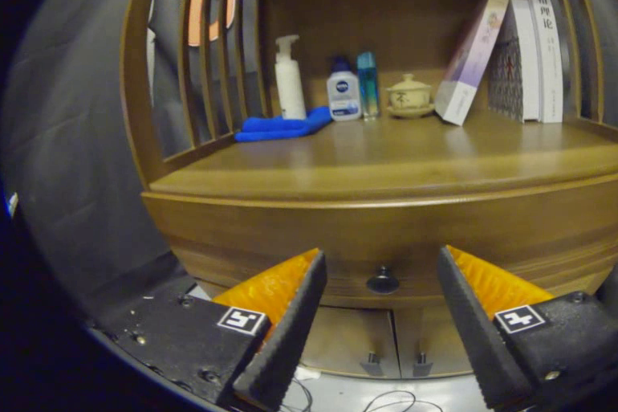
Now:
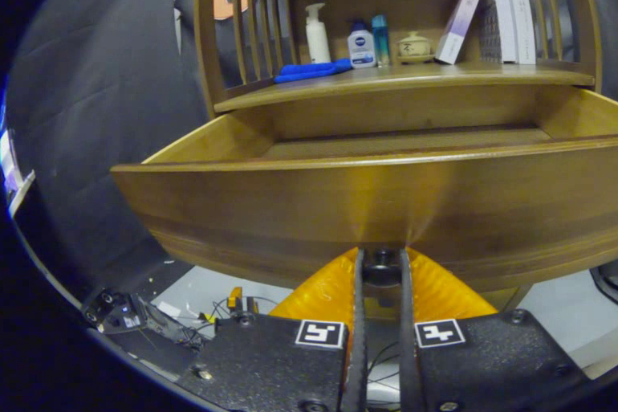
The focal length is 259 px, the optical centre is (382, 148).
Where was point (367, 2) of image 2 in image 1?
[353, 33]
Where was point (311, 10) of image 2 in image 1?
[282, 43]
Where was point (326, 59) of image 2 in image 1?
[298, 110]
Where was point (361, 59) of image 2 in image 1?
[343, 109]
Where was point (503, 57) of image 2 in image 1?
[524, 114]
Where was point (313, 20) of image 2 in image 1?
[284, 57]
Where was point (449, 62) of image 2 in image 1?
[457, 122]
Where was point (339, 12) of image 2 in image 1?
[317, 46]
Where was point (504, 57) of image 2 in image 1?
[525, 114]
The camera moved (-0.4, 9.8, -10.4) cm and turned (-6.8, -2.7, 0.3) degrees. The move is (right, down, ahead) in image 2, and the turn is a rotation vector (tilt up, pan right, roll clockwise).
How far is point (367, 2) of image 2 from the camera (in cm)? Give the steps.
In image 1: (353, 33)
Lens distortion: too large to triangulate
Estimated depth ≈ 54.0 cm
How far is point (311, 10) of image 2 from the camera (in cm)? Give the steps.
In image 1: (282, 43)
Lens distortion: too large to triangulate
Estimated depth ≈ 50.2 cm
